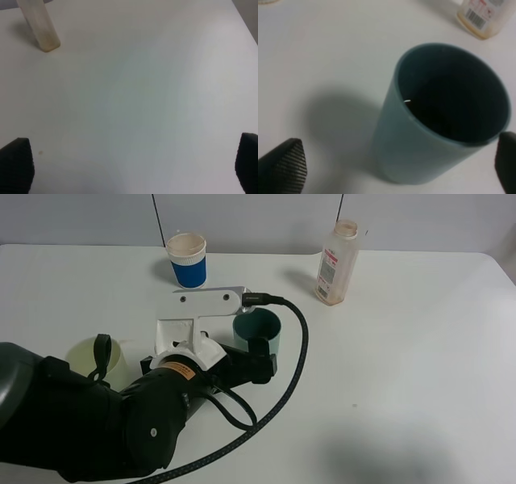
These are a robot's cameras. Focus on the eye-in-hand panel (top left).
How far ahead of your fingertips is the bottle seen at (40, 28), counting only the way the gripper faces?
[1] 8 in
[2] 28 in
[3] 15 in
3
You're trying to reach the bottle seen at (40, 28). Move left or right?
[1] left
[2] right
1
